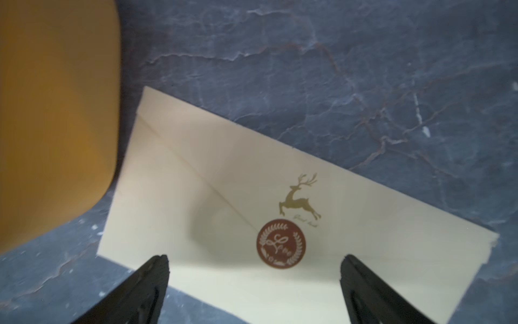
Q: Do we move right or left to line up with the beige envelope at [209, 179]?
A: left
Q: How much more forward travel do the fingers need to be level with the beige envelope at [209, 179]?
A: about 3.4 cm
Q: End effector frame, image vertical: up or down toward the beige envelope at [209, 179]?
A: up
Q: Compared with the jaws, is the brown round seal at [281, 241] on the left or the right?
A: right
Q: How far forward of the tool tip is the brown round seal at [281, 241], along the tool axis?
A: about 1.8 cm
